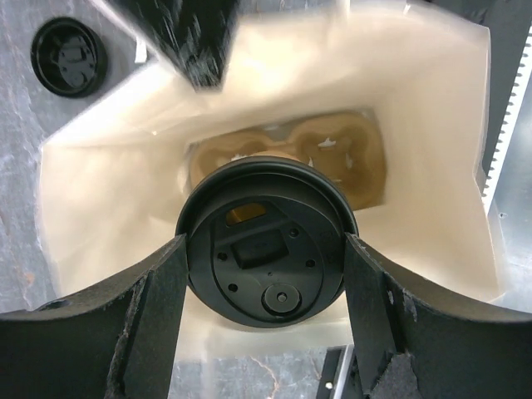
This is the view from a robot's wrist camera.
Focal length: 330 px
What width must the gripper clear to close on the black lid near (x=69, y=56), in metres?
About 0.091 metres
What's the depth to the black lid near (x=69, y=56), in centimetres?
About 39.6 centimetres
